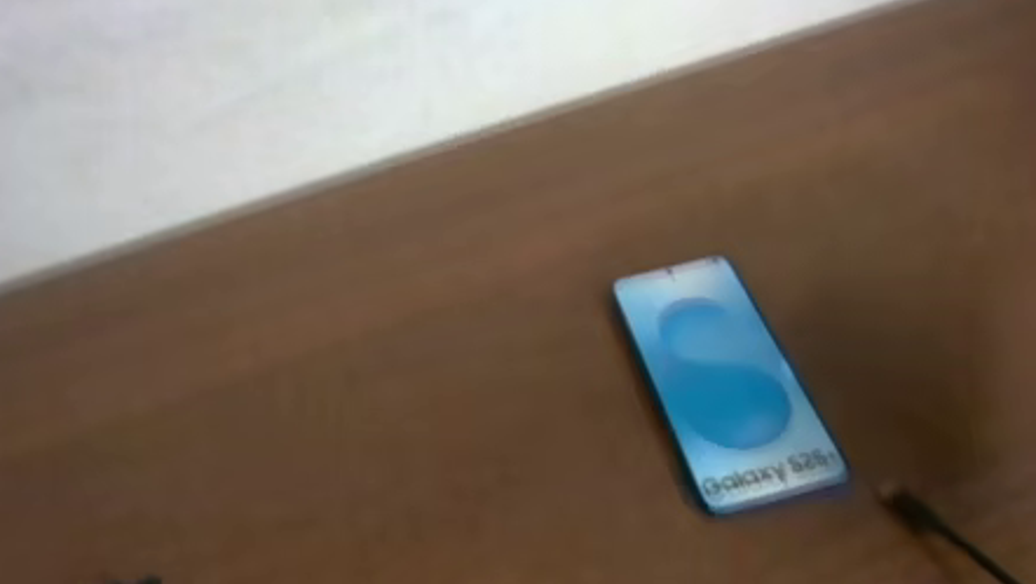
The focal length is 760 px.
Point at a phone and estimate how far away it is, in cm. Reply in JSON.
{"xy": [755, 442], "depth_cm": 38.2}
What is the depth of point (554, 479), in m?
0.387
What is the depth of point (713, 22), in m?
0.586
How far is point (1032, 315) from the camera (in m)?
0.429
